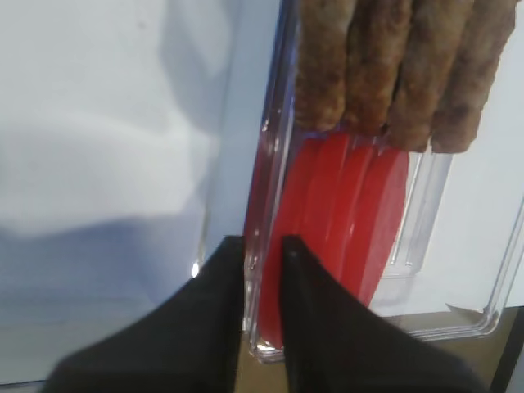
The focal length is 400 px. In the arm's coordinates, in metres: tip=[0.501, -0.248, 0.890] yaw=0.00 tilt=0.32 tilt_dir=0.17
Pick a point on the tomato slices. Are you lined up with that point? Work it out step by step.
Tomato slices: pixel (345, 214)
Going straight down, the gripper lands at: (220, 199)
Error right in the picture ≈ 0.032 m
Error up in the picture ≈ 0.010 m (measured parallel to the ground, though from here the point appears below the landing spot)
Picture right, in the arm's axes = (cos(yaw), sin(yaw)) = (cos(0.00), sin(0.00)) = (1.000, 0.000)
Picture up, in the arm's axes = (-sin(yaw), cos(yaw)) = (0.000, 1.000)
Move = error right × picture right + error up × picture up = 0.032 × (1.000, 0.000) + 0.010 × (0.000, 1.000) = (0.032, 0.010) m
New position = tip + move = (0.501, -0.248) + (0.032, 0.010) = (0.533, -0.238) m
Distance to move = √(0.032² + 0.010²) = 0.034 m
Lined up (within 0.02 m)? 0.034 ≥ 0.02, so no
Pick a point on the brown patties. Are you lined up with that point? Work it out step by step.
Brown patties: pixel (393, 65)
Going straight down, the gripper lands at: (220, 199)
Error right in the picture ≈ 0.039 m
Error up in the picture ≈ 0.059 m
Picture right, in the arm's axes = (cos(yaw), sin(yaw)) = (cos(0.00), sin(0.00)) = (1.000, 0.000)
Picture up, in the arm's axes = (-sin(yaw), cos(yaw)) = (0.000, 1.000)
Move = error right × picture right + error up × picture up = 0.039 × (1.000, 0.000) + 0.059 × (0.000, 1.000) = (0.039, 0.059) m
New position = tip + move = (0.501, -0.248) + (0.039, 0.059) = (0.540, -0.189) m
Distance to move = √(0.039² + 0.059²) = 0.071 m
Lined up (within 0.02 m)? 0.071 ≥ 0.02, so no
